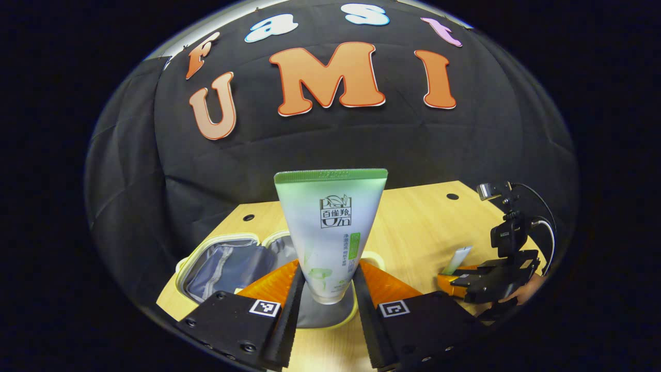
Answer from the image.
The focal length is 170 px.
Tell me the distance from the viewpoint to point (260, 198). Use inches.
29.4 in
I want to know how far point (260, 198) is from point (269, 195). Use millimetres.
57 mm
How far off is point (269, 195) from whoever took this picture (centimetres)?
73.4 cm
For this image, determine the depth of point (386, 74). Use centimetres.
42.2 cm
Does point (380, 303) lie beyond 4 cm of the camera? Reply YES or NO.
YES
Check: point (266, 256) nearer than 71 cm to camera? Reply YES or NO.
YES
